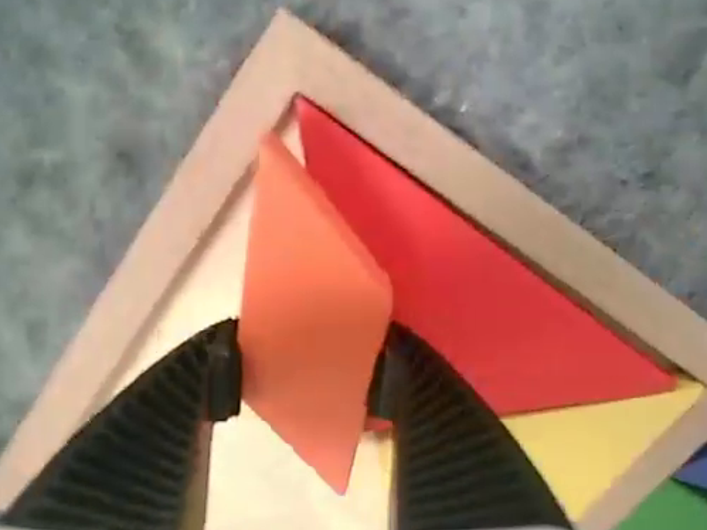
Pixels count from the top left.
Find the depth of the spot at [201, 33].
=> The depth is 4.4 inches.
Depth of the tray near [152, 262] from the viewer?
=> I'd estimate 4.8 inches.
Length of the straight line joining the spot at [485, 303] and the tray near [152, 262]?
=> 2.6 inches
